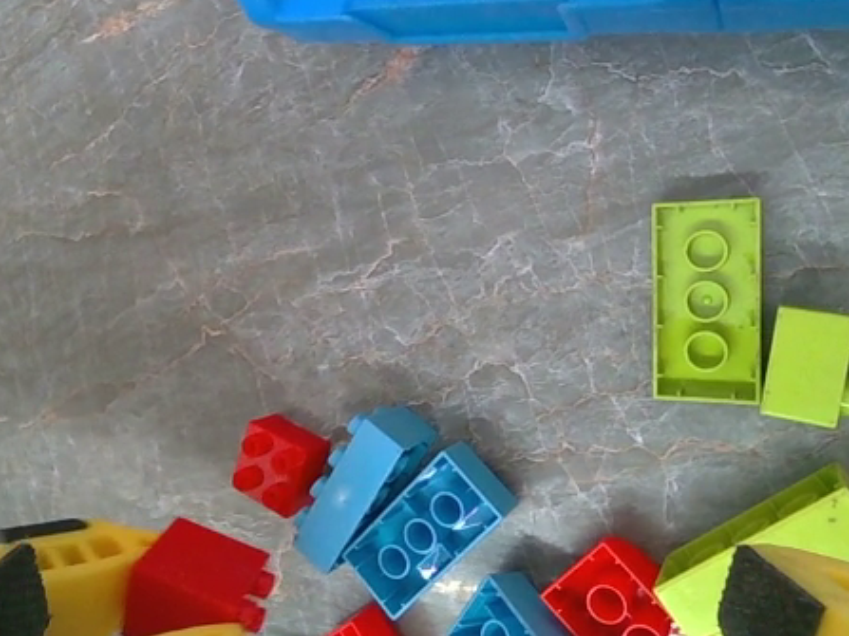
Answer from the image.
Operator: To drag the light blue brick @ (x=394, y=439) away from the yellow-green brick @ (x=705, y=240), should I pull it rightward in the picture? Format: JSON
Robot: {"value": "no"}
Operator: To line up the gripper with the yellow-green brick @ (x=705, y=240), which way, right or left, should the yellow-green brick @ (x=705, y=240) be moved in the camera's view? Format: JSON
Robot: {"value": "left"}
